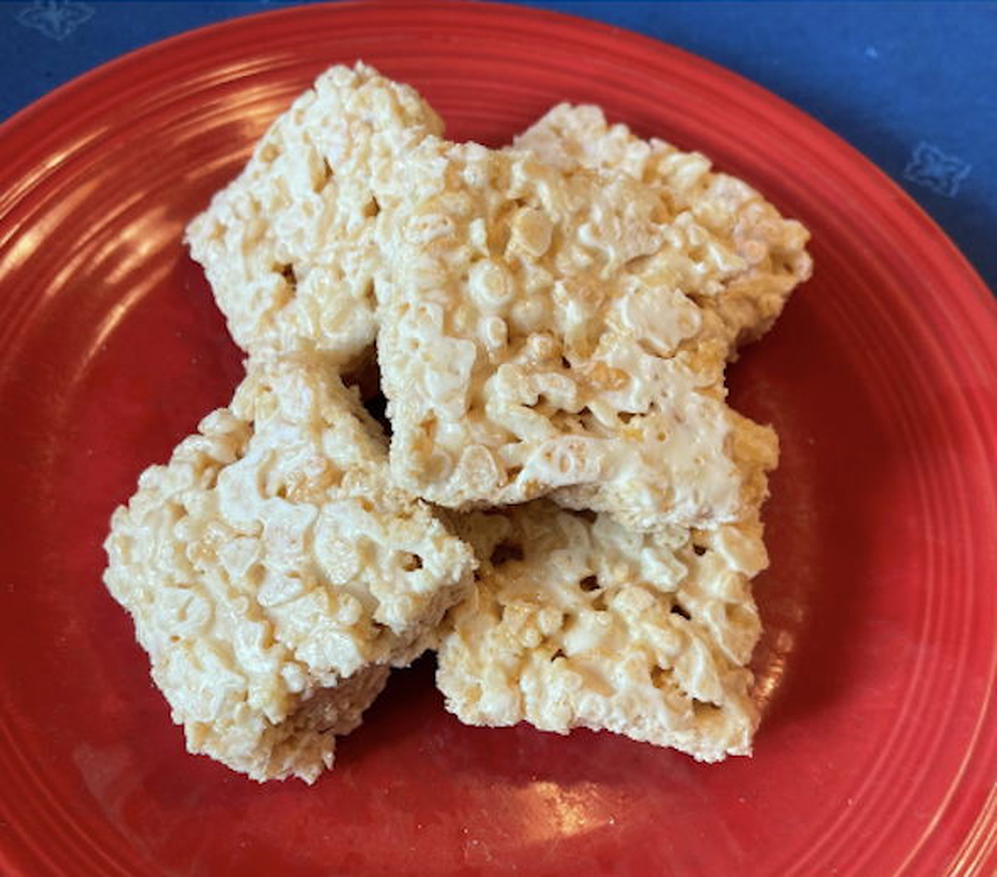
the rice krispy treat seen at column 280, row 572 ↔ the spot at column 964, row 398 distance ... 158 mm.
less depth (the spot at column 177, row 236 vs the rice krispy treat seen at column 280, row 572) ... The rice krispy treat seen at column 280, row 572.
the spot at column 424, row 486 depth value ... 259 mm.
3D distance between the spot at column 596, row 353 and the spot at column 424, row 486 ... 43 mm.
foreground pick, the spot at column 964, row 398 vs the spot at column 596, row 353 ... The spot at column 596, row 353.
